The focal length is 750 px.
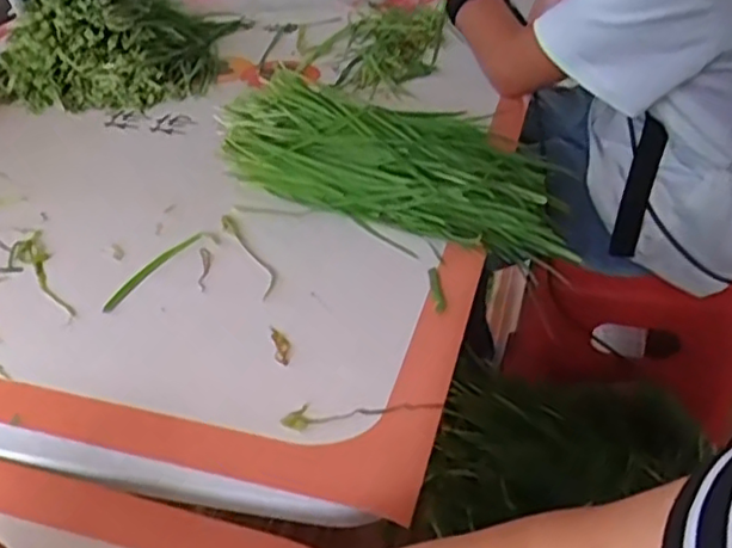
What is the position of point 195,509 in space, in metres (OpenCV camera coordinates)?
(-0.099, 0.137, 0.436)

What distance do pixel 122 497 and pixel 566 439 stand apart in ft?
2.281

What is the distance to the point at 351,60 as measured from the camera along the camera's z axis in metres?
0.967

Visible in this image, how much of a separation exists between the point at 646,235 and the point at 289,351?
24.70 inches

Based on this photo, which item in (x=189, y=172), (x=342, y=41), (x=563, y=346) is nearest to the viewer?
(x=189, y=172)

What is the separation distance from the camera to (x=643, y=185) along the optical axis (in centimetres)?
96.1

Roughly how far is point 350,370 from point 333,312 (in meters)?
0.065

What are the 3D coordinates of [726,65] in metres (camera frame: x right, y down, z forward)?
(0.413, -0.240, 0.861)

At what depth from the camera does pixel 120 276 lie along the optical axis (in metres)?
0.607

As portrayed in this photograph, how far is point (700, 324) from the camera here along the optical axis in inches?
41.22

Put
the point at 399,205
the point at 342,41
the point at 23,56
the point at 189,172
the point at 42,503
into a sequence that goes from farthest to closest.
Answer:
the point at 342,41 → the point at 23,56 → the point at 189,172 → the point at 399,205 → the point at 42,503

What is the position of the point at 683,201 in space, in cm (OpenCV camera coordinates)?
(39.9, -9.1, 94.3)

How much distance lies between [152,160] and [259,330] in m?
0.310

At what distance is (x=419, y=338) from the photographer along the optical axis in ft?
1.811

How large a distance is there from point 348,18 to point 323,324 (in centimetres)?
67.7

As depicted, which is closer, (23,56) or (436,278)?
(436,278)

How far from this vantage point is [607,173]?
38.37 inches

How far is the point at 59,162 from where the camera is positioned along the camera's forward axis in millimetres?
766

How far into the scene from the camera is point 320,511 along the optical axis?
43.1 cm

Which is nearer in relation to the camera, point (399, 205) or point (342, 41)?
point (399, 205)

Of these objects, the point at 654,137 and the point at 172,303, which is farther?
the point at 654,137

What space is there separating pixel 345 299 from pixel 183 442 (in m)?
0.178

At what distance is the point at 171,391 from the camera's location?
0.514 meters
